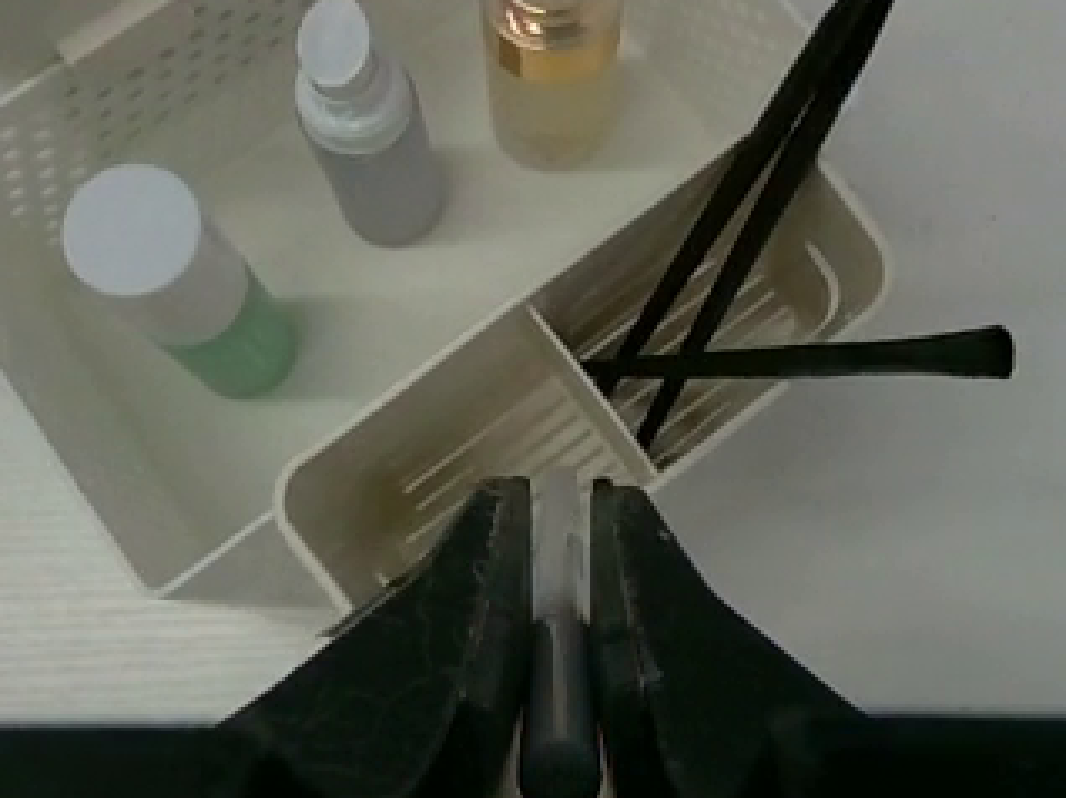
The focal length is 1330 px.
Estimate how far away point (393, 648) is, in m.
0.094
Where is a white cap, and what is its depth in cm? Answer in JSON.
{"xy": [142, 246], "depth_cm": 27.7}
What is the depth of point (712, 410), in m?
0.290
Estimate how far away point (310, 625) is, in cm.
37.6
